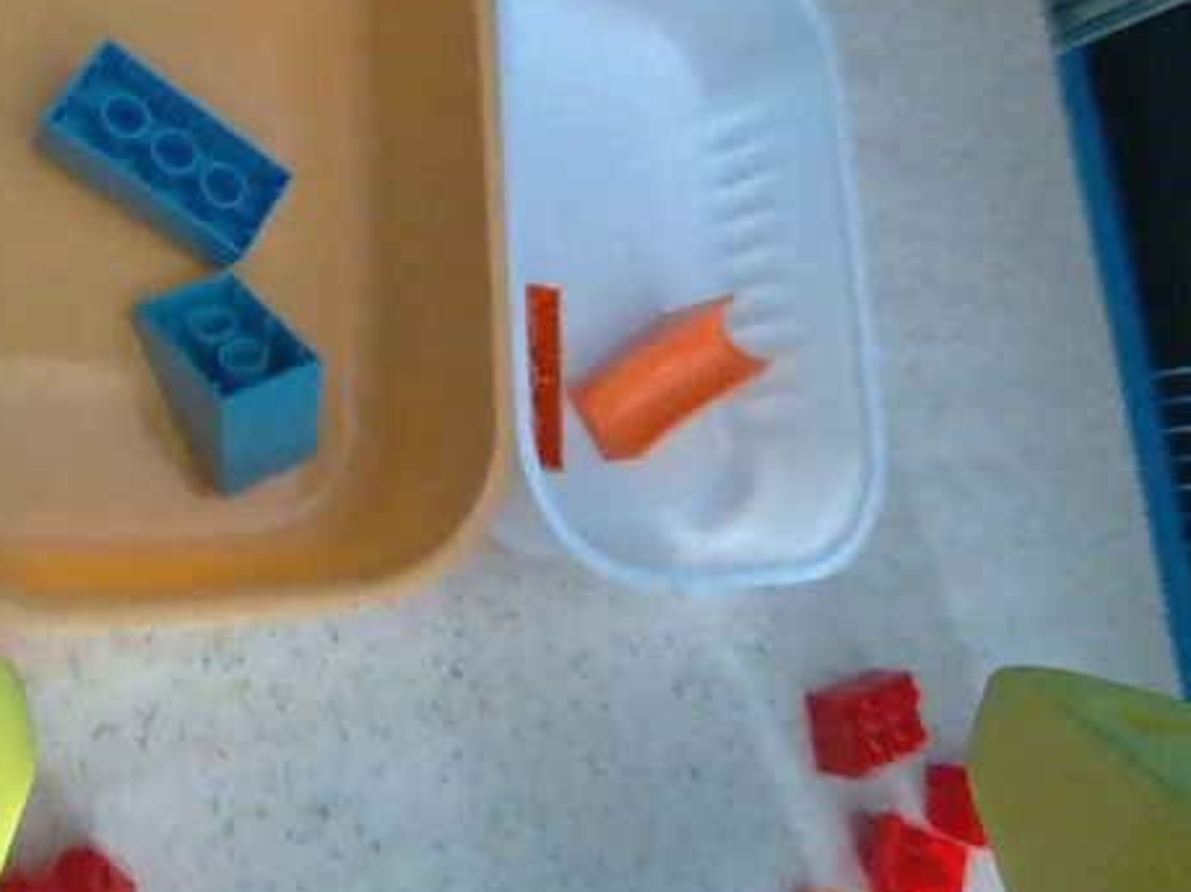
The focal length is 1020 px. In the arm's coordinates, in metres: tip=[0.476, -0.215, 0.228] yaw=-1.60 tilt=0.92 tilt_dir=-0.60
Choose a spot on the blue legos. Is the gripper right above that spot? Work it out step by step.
Blue legos: at (170, 154)
Where the gripper would land: (33, 647)
Gap right in the image ≈ 0.016 m
Gap up in the image ≈ 0.136 m
Image right, in the arm's axes = (cos(yaw), sin(yaw)) = (cos(-1.60), sin(-1.60)) = (-0.029, -1.000)
Image up, in the arm's axes = (-sin(yaw), cos(yaw)) = (1.000, -0.029)
Move = gap right × image right + gap up × image up = 0.016 × (-0.029, -1.000) + 0.136 × (1.000, -0.029) = (0.136, -0.020) m
Goal = tip + move = (0.476, -0.215) + (0.136, -0.020) = (0.612, -0.235) m
Distance to move = √(0.136² + (-0.020)²) = 0.137 m
Lined up (within 0.02 m)? 0.137 ≥ 0.02, so no
